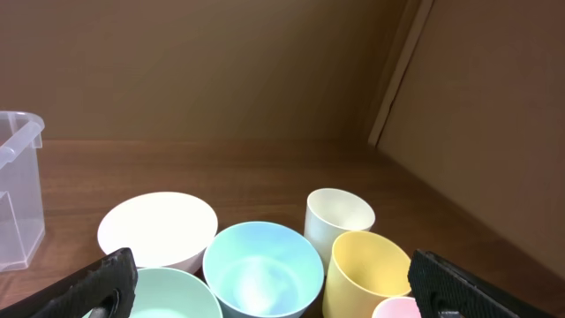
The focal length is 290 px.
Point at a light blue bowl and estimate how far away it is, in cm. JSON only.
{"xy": [263, 268], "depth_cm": 33.3}
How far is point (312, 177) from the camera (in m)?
0.556
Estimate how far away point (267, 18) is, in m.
0.560
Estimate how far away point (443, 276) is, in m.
0.078
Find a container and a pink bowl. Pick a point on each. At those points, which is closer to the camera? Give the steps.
Container: pixel (22, 223), depth ≈ 27.5 cm
Pink bowl: pixel (393, 305), depth ≈ 22.1 cm
Comparison: 22.1 < 27.5
Answer: pink bowl
